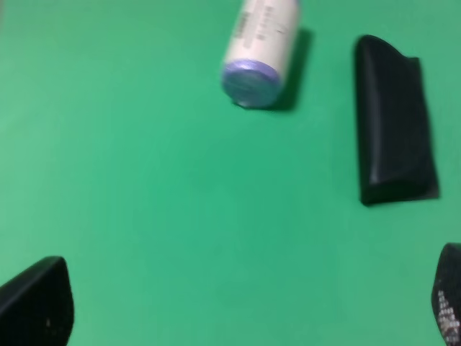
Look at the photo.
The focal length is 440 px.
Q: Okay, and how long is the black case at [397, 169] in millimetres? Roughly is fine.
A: approx. 157 mm
